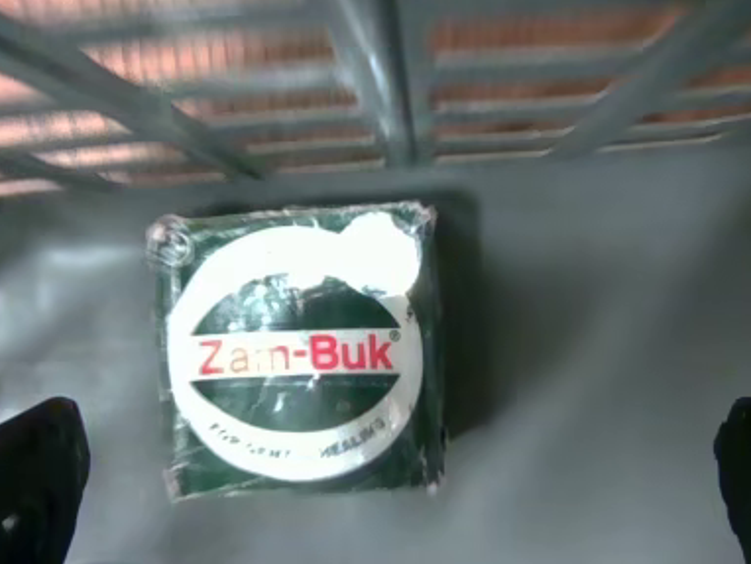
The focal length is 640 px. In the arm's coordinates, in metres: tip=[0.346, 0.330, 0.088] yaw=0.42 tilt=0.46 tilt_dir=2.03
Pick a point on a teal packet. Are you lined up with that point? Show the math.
Teal packet: pixel (297, 301)
Spot straight below the gripper: (393, 369)
Error right in the image: about -0.021 m
Error up in the image: about 0.014 m
Image right, in the arm's axes = (cos(yaw), sin(yaw)) = (cos(0.42), sin(0.42)) = (0.913, 0.408)
Image up, in the arm's axes = (-sin(yaw), cos(yaw)) = (-0.408, 0.913)
Move = error right * image right + error up * image up = -0.021 * (0.913, 0.408) + 0.014 * (-0.408, 0.913) = (-0.025, 0.004) m
New position = tip + move = (0.346, 0.330) + (-0.025, 0.004) = (0.321, 0.334) m
Distance to move = sqrt((-0.025)^2 + 0.004^2) = 0.025 m
Lined up (within 0.02 m)? 0.025 >= 0.02, so no
